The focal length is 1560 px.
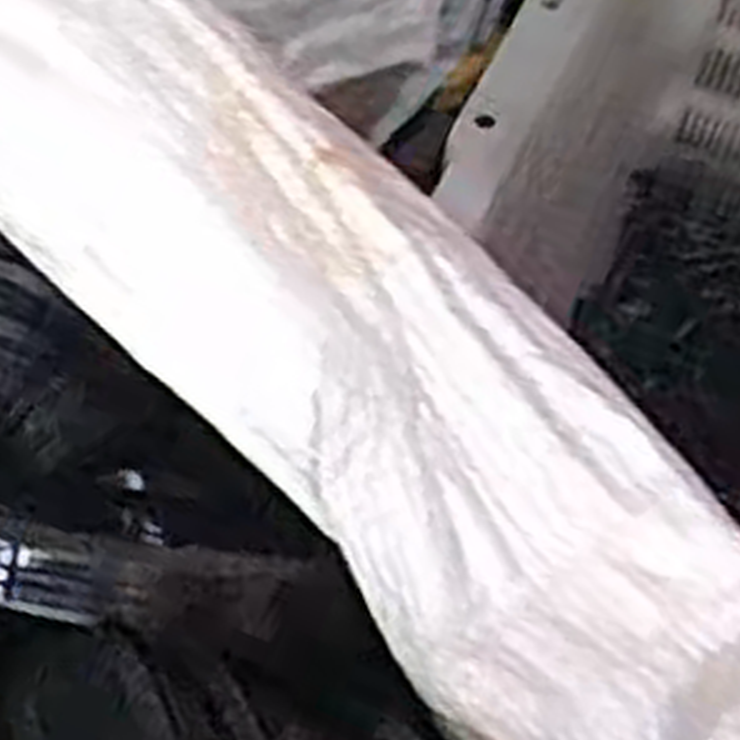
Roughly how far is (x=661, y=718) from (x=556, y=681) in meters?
0.025

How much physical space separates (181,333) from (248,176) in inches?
2.34

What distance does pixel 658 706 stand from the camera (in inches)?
14.34

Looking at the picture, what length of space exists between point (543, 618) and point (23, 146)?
7.85 inches

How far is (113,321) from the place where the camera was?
0.444 metres

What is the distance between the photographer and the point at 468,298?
36.3cm

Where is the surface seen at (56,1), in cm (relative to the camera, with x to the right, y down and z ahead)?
(-8.7, -10.2, 42.0)

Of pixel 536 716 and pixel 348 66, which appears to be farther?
pixel 348 66

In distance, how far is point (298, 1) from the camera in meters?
0.687

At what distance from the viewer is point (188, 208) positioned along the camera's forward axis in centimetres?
43.0

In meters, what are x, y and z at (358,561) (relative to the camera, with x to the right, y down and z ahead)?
(-0.003, 0.048, 0.401)

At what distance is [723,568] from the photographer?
34.2 centimetres

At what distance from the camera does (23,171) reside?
444 mm

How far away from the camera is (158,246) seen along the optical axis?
0.436 m

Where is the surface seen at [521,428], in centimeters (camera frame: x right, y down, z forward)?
(3.3, 1.3, 35.5)

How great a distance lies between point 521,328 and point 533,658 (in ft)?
0.253

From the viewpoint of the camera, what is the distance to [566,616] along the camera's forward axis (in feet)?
1.187

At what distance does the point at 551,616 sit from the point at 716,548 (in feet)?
0.138

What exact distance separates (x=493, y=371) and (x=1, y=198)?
6.75 inches
